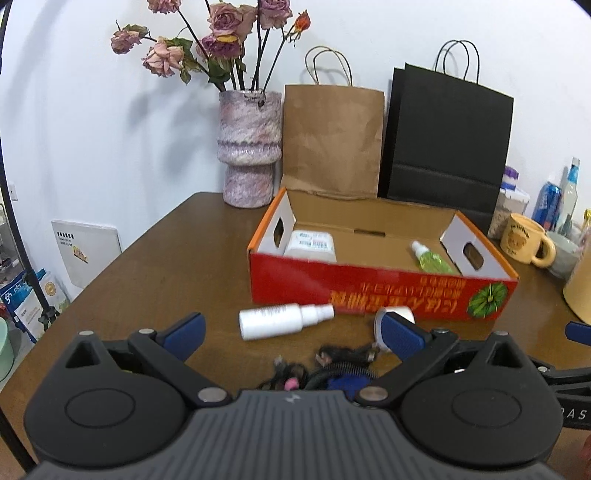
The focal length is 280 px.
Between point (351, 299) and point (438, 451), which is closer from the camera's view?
point (438, 451)

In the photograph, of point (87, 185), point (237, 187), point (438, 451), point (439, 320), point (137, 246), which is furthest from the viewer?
point (87, 185)

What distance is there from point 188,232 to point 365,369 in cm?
37.0

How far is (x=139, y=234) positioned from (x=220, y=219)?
44.4cm

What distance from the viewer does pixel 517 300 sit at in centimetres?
33.0

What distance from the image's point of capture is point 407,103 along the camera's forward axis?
0.429 metres

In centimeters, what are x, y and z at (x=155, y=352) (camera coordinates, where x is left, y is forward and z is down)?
(4.5, 7.7, 3.4)

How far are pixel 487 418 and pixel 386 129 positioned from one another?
1.989 feet

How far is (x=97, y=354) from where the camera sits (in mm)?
67

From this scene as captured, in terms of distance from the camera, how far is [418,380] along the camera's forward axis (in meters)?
0.065

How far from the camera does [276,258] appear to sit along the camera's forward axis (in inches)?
10.85

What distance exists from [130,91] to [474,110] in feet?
2.722

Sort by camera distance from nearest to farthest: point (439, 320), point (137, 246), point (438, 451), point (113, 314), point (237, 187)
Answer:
1. point (438, 451)
2. point (113, 314)
3. point (439, 320)
4. point (137, 246)
5. point (237, 187)

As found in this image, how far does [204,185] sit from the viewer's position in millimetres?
676

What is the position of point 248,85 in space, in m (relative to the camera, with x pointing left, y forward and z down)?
(0.104, 0.545, -0.366)

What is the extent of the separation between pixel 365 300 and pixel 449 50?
1.944ft

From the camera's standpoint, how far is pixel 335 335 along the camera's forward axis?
0.278m

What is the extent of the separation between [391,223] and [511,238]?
11.22 inches

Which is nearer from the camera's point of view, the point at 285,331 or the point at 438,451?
the point at 438,451

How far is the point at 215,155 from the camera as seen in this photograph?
0.635 m

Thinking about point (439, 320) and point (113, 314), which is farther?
point (439, 320)

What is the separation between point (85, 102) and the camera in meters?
0.585

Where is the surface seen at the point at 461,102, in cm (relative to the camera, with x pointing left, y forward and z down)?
(-32.1, 40.4, -27.7)
